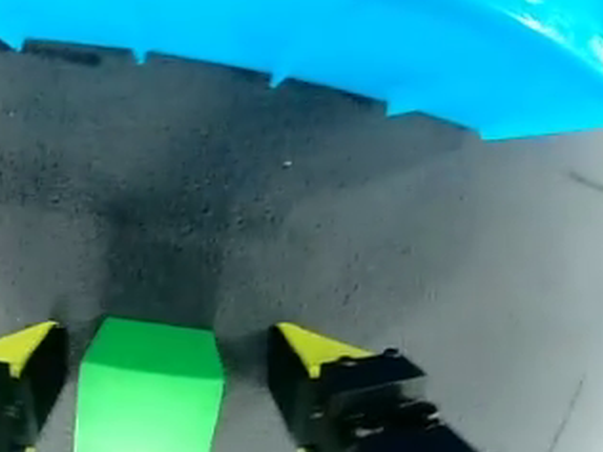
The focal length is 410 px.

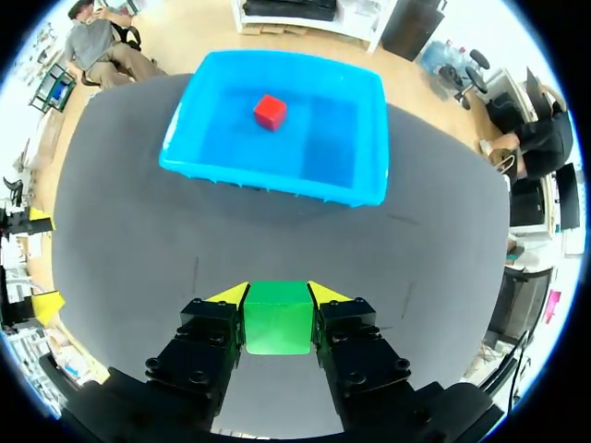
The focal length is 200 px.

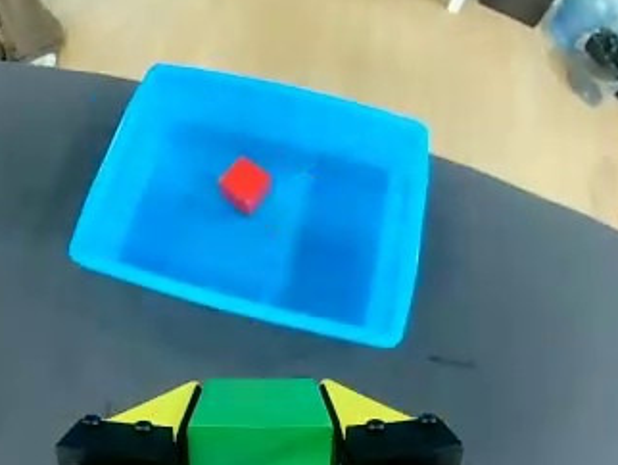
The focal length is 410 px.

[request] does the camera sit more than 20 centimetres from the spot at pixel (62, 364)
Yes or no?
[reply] yes
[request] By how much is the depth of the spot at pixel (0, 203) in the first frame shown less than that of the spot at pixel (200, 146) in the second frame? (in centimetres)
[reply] 14.9 centimetres
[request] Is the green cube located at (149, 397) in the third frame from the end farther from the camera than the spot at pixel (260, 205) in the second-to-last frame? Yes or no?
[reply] no
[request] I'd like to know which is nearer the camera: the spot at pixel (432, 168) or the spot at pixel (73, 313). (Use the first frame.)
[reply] the spot at pixel (73, 313)
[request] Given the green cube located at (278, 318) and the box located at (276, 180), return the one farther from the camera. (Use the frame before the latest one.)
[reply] the box
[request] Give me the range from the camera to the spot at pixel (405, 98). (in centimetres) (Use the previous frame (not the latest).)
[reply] about 103.0 centimetres
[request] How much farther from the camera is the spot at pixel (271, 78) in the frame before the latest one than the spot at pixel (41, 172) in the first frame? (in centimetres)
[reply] 13.0 centimetres
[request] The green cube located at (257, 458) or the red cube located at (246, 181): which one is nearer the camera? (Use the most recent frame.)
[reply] the green cube
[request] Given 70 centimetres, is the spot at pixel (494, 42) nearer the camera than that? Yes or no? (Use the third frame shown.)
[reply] no
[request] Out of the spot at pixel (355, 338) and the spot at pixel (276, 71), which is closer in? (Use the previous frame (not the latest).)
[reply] the spot at pixel (355, 338)
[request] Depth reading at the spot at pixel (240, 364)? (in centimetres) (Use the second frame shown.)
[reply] about 21.7 centimetres
